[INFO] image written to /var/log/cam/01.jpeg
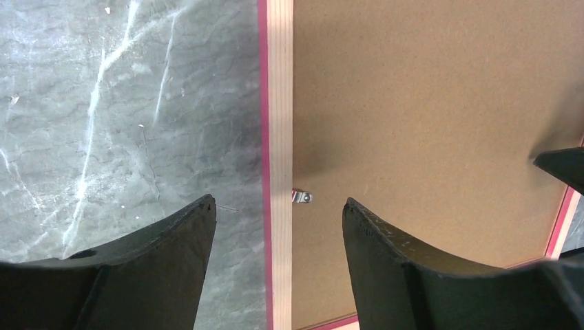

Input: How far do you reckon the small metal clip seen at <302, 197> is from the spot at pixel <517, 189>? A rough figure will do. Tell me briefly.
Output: About 22 cm apart.
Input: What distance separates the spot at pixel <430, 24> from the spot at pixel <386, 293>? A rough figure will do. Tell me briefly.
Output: roughly 19 cm
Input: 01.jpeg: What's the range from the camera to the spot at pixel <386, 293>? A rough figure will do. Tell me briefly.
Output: About 8 cm from the camera.
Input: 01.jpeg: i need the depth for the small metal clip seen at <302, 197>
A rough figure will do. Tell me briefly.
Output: The small metal clip seen at <302, 197> sits about 21 cm away.
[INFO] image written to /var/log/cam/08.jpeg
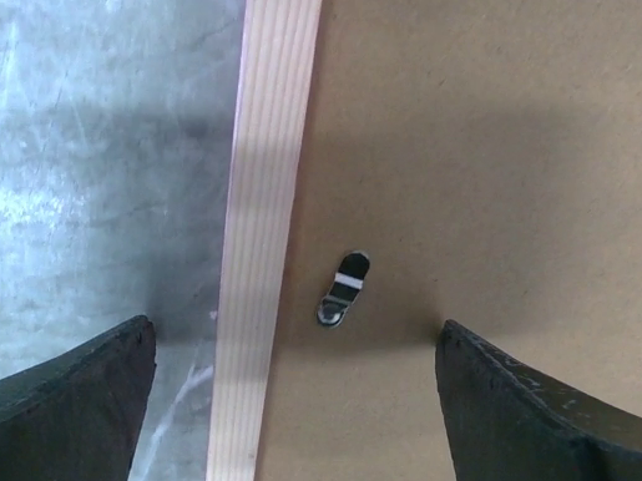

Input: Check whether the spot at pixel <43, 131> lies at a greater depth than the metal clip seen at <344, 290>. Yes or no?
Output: no
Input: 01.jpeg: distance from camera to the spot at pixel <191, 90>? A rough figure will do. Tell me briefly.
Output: Around 17 cm.
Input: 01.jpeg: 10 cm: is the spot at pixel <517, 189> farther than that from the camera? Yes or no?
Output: yes
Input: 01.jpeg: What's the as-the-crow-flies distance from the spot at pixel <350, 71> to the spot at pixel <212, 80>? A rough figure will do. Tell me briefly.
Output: It comes to 9 cm.
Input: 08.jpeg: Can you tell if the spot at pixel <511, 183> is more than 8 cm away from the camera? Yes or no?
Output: yes
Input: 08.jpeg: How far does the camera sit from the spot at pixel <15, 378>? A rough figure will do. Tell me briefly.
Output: 10 cm.
